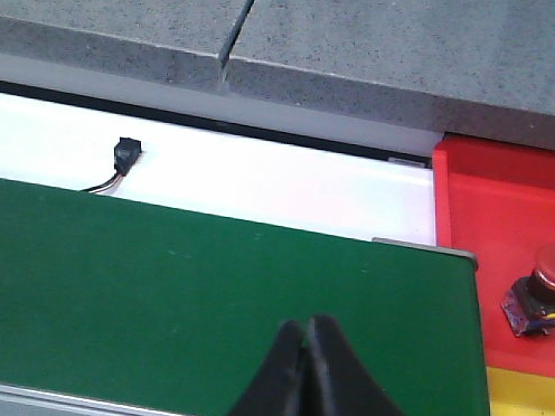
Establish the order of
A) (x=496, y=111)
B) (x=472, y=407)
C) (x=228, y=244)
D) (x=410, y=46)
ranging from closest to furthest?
(x=472, y=407) → (x=228, y=244) → (x=496, y=111) → (x=410, y=46)

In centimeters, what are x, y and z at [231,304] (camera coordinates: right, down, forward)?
(-3.0, 6.2, 35.4)

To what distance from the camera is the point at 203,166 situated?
0.541m

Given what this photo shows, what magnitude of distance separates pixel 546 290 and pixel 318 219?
0.198m

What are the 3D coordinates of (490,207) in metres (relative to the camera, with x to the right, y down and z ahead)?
(0.209, -0.001, 0.534)

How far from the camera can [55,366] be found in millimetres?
318

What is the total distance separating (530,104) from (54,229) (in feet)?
1.348

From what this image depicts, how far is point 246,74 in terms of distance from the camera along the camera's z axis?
51.2 centimetres

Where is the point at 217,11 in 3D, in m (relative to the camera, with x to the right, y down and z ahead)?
(-0.060, -0.197, 0.559)

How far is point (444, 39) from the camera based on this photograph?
0.562 metres

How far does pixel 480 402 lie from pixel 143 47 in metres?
0.402

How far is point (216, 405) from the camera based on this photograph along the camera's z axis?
30.9 centimetres

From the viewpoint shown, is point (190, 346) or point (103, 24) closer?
point (190, 346)

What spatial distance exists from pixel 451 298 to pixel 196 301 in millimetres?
171

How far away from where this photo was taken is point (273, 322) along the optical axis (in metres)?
0.348

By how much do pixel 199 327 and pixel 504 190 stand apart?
0.360 m

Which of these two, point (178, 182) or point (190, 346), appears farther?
point (178, 182)

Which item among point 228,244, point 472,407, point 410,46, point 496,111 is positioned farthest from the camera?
point 410,46

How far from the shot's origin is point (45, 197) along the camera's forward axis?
40.2 centimetres

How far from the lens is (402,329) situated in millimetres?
351

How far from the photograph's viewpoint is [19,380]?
31.1 cm

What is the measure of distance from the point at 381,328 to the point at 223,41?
0.311 meters

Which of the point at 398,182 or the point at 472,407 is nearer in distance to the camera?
the point at 472,407
